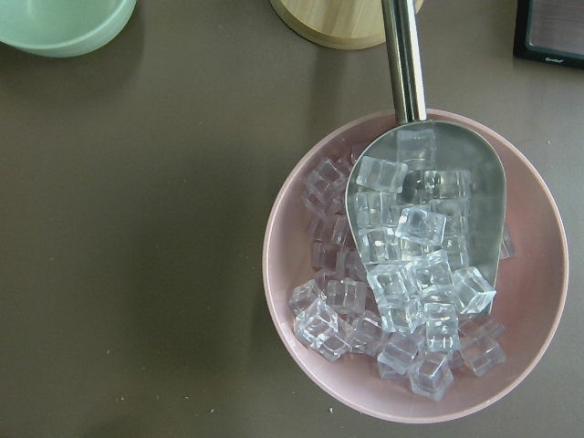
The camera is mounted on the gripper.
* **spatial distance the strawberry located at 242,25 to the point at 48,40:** Strawberry not visible.
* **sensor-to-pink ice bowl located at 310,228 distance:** 338 mm.
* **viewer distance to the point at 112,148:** 356 mm.
